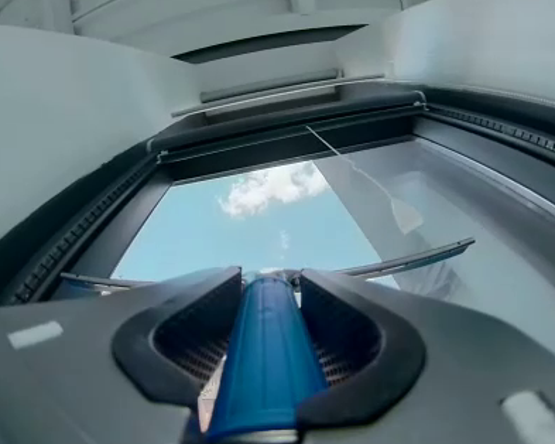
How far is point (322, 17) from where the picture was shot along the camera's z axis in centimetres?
83.1

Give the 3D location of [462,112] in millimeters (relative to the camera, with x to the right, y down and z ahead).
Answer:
(380, -195, 313)

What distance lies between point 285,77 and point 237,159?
0.774 m

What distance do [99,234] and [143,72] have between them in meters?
0.452

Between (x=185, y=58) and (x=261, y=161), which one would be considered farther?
(x=185, y=58)

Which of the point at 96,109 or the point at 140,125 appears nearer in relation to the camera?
the point at 96,109

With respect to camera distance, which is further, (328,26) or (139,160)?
(328,26)

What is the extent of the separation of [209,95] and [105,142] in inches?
30.97

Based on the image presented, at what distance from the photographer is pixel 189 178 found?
48.4 centimetres

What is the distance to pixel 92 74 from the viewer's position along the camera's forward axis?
248 mm

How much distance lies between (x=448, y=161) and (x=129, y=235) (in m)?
0.648

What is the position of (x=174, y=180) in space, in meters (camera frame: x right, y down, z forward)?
(-0.251, -0.093, 0.480)

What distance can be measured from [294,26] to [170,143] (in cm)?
104.7

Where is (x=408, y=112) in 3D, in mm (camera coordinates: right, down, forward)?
(316, -241, 411)

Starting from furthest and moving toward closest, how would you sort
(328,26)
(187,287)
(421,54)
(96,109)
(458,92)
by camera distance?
(328,26) > (421,54) > (458,92) > (96,109) > (187,287)

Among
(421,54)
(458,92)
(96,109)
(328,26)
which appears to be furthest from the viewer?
(328,26)

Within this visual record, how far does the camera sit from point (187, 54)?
902 millimetres

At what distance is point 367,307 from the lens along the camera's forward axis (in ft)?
0.247

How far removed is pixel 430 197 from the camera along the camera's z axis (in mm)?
378

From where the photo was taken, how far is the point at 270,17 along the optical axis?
813mm

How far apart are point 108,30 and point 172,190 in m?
1.524

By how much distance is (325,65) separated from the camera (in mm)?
918

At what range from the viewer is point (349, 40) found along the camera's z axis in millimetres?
710
